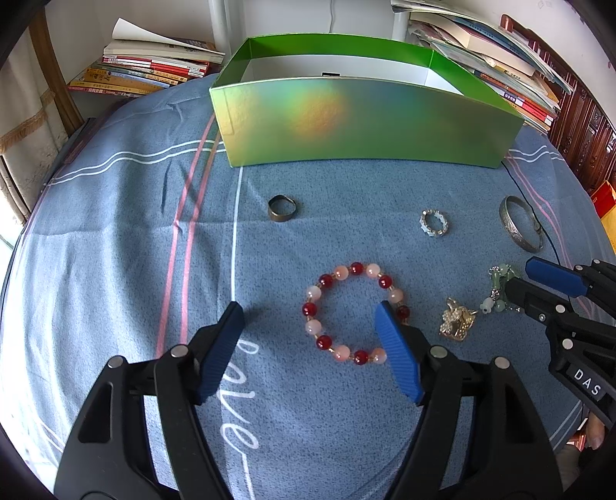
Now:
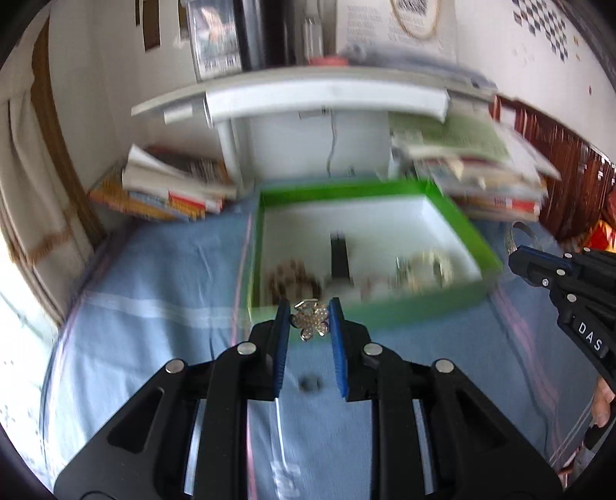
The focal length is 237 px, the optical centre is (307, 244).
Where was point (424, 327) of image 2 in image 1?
[438, 166]
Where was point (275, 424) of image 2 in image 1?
[227, 264]
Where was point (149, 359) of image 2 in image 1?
[96, 209]
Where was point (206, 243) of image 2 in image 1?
[184, 97]
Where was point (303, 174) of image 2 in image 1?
hidden
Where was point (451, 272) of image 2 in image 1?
hidden
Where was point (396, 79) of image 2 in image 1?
out of view
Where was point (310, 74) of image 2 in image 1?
out of view
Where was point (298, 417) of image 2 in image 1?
[262, 253]
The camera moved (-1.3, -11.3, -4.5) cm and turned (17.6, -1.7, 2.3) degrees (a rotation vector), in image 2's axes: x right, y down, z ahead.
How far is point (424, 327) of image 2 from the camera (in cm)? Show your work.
Match in image 1: (438, 166)
Lens distortion: too large to triangulate
Estimated depth ≈ 23.9 cm
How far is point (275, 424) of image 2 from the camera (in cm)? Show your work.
Match in image 1: (227, 264)
Lens distortion: too large to triangulate
Estimated depth ≈ 17.4 cm
